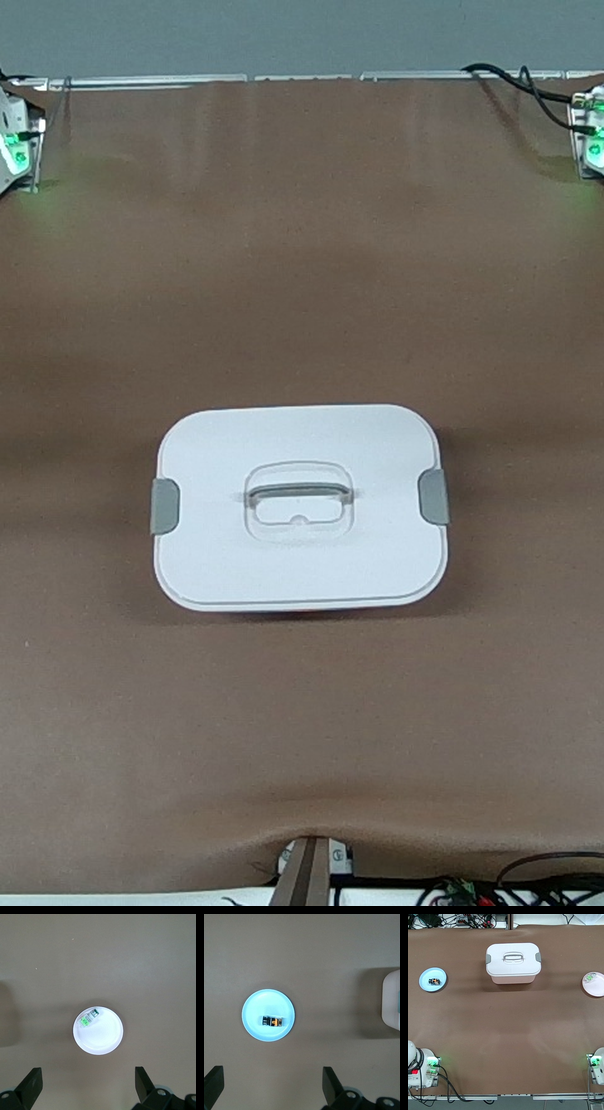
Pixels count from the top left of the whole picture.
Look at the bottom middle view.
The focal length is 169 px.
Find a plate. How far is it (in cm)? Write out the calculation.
Position in the image: (260, 1004)
Opposite edges: (241, 1015), (294, 1015)
Apparent span = 294 − 241 = 53 px
Real span ≈ 18.8 cm
Distance from the camera = focal length × real span ÷ apparent span = 169 × 18.8 ÷ 53 = 59.9 cm
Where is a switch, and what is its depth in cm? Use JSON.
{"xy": [271, 1022], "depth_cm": 57.8}
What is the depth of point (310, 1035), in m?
0.620
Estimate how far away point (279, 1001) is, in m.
0.600
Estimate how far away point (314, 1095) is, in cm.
64.5
